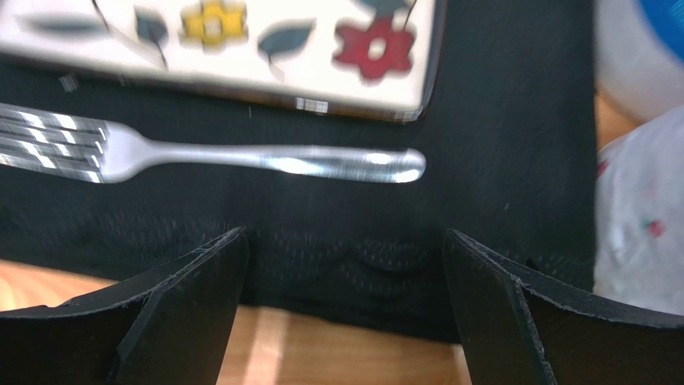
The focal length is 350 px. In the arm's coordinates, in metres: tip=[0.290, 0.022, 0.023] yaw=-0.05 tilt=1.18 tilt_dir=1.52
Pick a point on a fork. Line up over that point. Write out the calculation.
Fork: at (91, 150)
Going straight down, the gripper lands at: (344, 243)
Gap right in the image ~ -0.123 m
Gap up in the image ~ 0.042 m
Image right, in the arm's axes = (cos(yaw), sin(yaw)) = (cos(-0.05), sin(-0.05)) = (0.999, -0.050)
Image up, in the arm's axes = (-sin(yaw), cos(yaw)) = (0.050, 0.999)
Move = gap right * image right + gap up * image up = -0.123 * (0.999, -0.050) + 0.042 * (0.050, 0.999) = (-0.121, 0.048) m
Target = tip + move = (0.290, 0.022) + (-0.121, 0.048) = (0.169, 0.070) m
Distance to move = sqrt((-0.121)**2 + 0.048**2) = 0.130 m
Lined up to begin with (within 0.02 m)? 0.130 >= 0.02, so no
